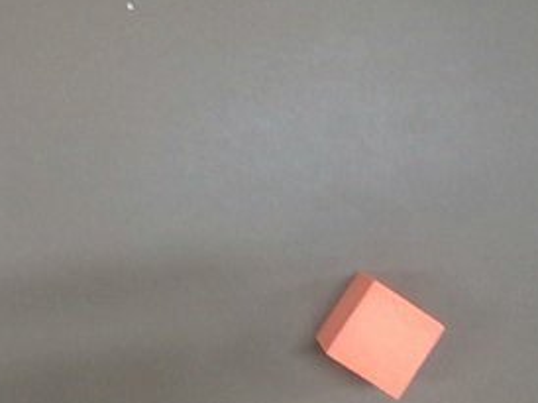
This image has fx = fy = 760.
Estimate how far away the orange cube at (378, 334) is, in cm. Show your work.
Physical size ~ 6.0 cm
Edges: (354, 371), (402, 299)
Size in pixels = sqrt((402 - 354)**2 + (371 - 299)**2) = 87 px
Depth = focal length * physical size / size in pixels = 760 * 6.0 / 87 = 52.4 cm
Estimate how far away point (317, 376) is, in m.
0.58
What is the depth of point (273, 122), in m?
0.58
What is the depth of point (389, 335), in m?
0.53
